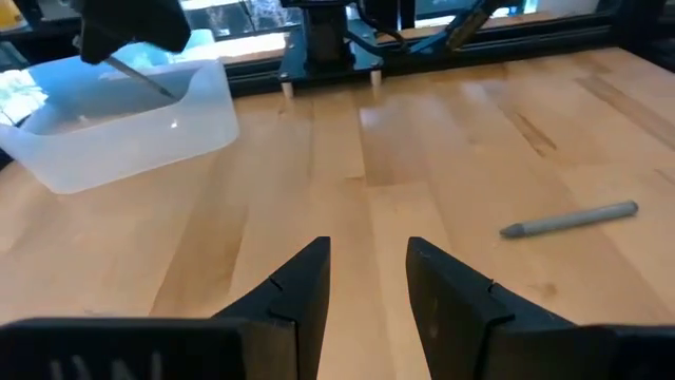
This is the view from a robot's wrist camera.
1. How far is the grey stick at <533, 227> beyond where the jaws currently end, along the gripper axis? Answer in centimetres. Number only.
9.5
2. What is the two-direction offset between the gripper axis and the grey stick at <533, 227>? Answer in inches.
4.3 right and 1.4 down
